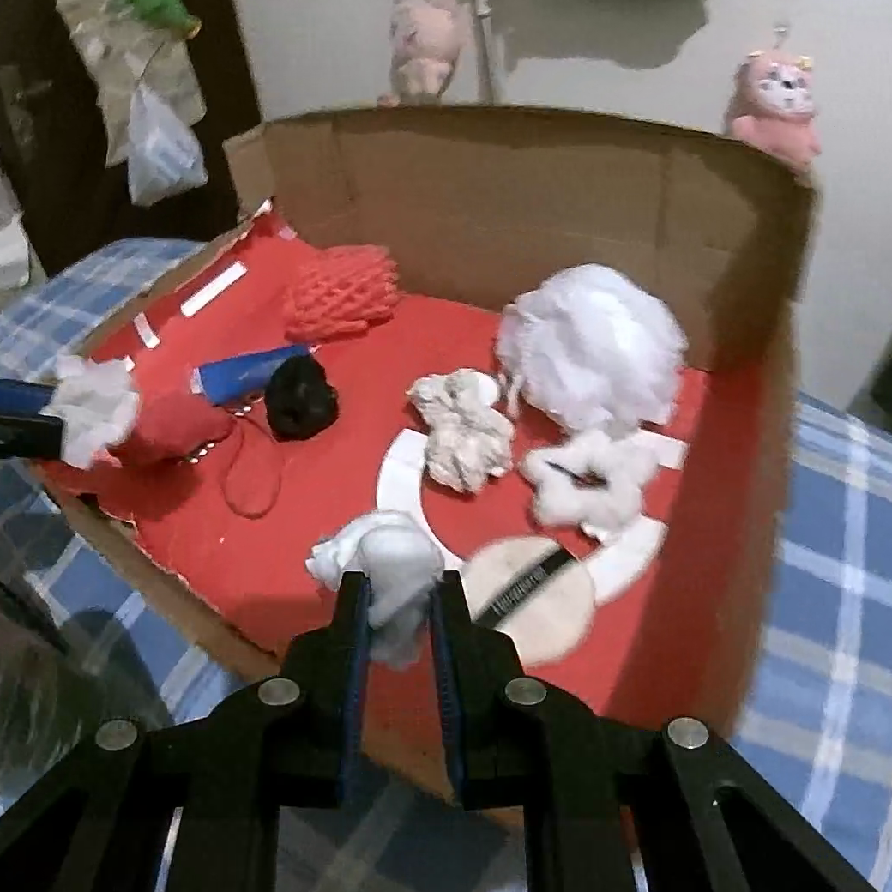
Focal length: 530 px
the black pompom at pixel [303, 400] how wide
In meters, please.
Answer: About 0.037 meters across.
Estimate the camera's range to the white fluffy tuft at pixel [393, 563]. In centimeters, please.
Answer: That's 12.2 centimeters.
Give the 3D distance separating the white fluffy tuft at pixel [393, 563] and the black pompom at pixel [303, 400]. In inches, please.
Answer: approx 6.4 inches
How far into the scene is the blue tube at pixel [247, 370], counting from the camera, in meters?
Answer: Looks like 0.298 meters.
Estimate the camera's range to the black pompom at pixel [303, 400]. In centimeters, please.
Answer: Approximately 26.8 centimeters.
